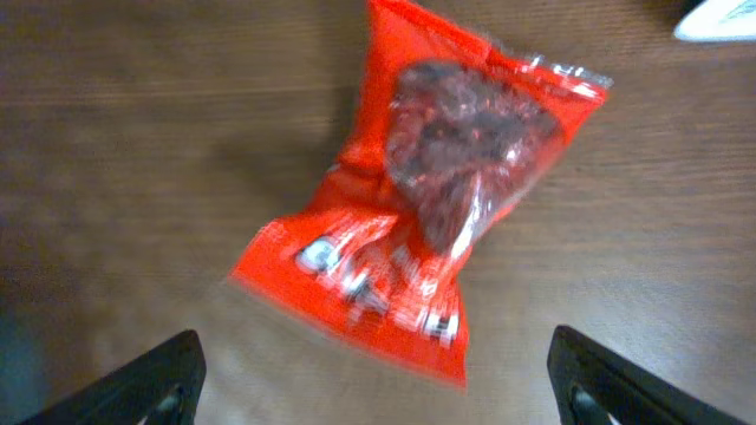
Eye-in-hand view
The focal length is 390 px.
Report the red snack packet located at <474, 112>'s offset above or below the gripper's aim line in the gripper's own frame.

0.041 m up

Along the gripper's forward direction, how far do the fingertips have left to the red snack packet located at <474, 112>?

0.085 m

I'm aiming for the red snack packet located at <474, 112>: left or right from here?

right

